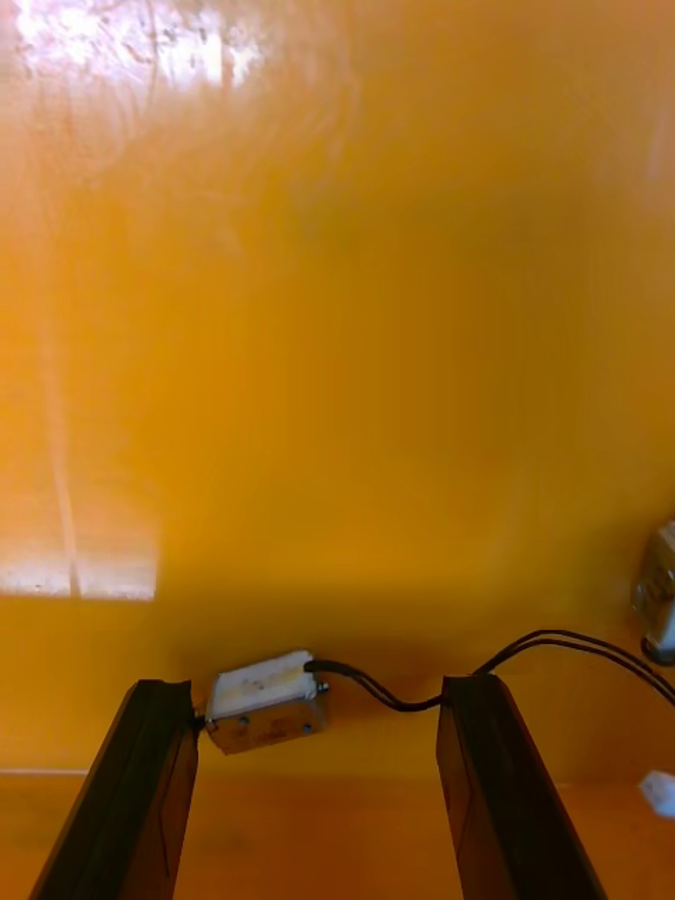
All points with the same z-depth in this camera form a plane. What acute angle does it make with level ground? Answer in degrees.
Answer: 28 degrees.
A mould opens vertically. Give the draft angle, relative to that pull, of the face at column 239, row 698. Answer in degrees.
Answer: 14 degrees.
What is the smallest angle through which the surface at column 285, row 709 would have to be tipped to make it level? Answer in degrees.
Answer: 5 degrees.
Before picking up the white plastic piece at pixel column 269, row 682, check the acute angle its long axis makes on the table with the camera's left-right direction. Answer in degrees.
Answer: 16 degrees.
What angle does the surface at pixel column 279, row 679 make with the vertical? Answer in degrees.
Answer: 17 degrees.
